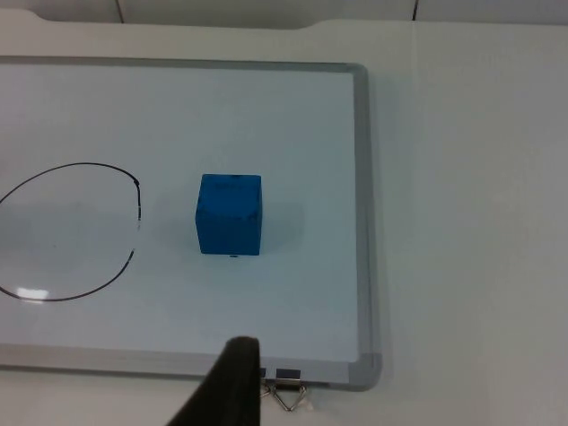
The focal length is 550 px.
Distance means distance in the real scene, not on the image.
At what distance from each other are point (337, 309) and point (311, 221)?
0.306 feet

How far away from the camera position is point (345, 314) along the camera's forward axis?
1.394 feet

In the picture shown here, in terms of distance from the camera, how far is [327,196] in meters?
0.507

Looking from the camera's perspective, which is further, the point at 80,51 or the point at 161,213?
the point at 80,51

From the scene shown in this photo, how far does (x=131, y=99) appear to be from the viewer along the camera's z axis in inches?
23.97

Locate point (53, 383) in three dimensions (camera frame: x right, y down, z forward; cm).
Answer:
(-16.9, 12.5, 40.1)

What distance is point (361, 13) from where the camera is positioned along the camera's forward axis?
0.728m

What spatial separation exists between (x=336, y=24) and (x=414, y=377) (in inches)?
18.93

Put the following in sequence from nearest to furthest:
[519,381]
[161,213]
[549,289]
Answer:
1. [519,381]
2. [549,289]
3. [161,213]

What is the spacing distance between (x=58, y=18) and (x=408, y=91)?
1.632ft

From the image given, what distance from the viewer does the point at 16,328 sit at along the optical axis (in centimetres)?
42.7

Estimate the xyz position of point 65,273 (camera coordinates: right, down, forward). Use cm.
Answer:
(-18.2, 5.1, 46.0)

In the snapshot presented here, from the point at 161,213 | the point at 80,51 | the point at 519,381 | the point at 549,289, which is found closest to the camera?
the point at 519,381

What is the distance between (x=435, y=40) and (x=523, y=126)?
0.574 feet

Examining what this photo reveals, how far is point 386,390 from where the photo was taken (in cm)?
38.9

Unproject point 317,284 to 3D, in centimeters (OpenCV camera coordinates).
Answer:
(2.7, 5.9, 44.3)

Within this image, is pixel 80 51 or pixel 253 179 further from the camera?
pixel 80 51

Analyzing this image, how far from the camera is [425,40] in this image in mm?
680

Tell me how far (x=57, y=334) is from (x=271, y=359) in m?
0.167

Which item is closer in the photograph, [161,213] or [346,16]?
[161,213]

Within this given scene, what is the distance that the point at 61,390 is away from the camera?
1.302 ft

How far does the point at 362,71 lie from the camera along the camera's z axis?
63.1 cm

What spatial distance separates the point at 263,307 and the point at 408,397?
127 millimetres
